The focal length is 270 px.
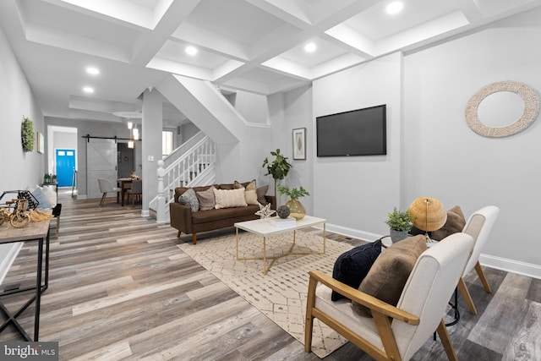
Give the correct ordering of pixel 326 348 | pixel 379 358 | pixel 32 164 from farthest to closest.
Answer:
1. pixel 32 164
2. pixel 326 348
3. pixel 379 358

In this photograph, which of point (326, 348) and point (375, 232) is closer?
point (326, 348)

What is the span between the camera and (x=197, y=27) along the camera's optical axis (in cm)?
349

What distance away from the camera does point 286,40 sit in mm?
3426

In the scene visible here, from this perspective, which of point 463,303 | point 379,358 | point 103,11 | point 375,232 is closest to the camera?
point 379,358

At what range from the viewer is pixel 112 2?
9.21 feet

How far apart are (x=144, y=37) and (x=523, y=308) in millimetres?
4844

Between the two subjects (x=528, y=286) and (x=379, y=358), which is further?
(x=528, y=286)

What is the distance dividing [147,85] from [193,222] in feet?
10.3

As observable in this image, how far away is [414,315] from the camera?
1.13m

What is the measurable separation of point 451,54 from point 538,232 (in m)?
2.24

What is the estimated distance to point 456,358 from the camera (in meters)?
1.53

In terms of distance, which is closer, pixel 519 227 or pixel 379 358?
pixel 379 358

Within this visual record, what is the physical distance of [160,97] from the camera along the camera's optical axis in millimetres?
6172

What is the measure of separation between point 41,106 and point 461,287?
31.6ft

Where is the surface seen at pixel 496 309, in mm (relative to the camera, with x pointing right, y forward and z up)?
(1850, 2227, -1058)

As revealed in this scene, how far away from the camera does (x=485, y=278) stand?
102 inches

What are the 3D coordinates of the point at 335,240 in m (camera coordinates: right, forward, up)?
(1.00, 4.22, -0.93)

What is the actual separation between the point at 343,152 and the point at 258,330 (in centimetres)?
320

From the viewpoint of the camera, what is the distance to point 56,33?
3531 mm

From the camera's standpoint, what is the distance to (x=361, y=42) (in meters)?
3.72

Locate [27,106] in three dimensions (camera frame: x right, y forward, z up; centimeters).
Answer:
(-440, 493, 133)

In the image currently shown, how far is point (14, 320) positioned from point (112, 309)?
1.99ft
